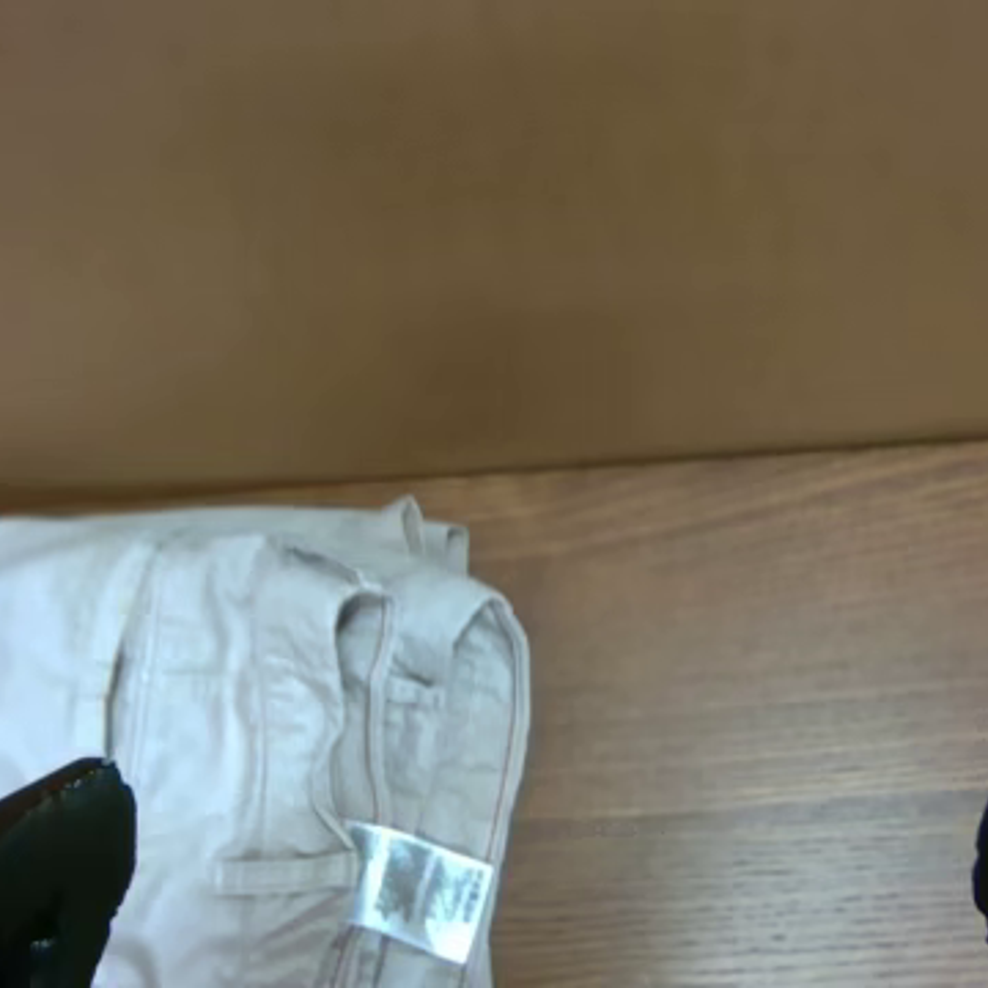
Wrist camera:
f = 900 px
The fabric at column 262, row 649 is positioned to the gripper's left.
